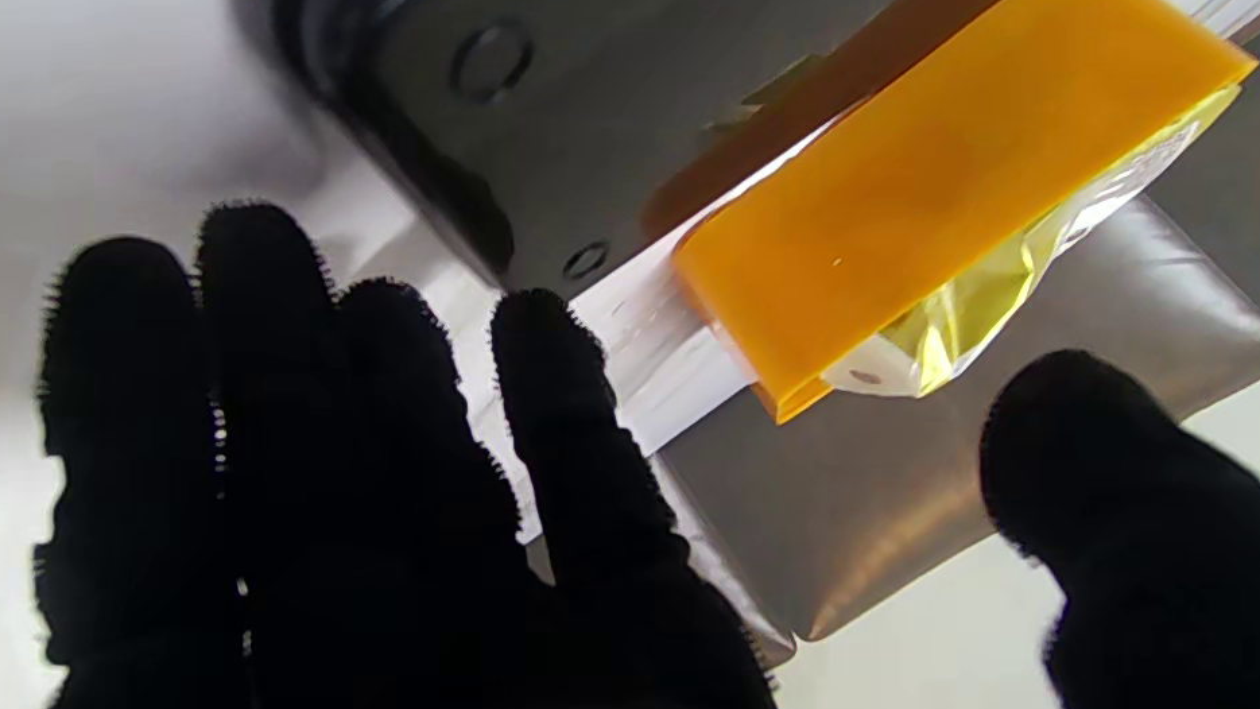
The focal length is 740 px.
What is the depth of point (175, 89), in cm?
9.8
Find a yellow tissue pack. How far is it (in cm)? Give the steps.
Pixel: (857, 271)
Endpoints: (745, 358), (1195, 23)
Span in pixels = sqrt((1195 - 745)**2 + (358 - 23)**2) = 561 px
True span ~ 15.5 cm
Distance = focal length * true span / span in pixels = 740 * 15.5 / 561 = 20.4 cm
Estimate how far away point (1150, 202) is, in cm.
51.5
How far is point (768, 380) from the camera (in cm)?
22.3
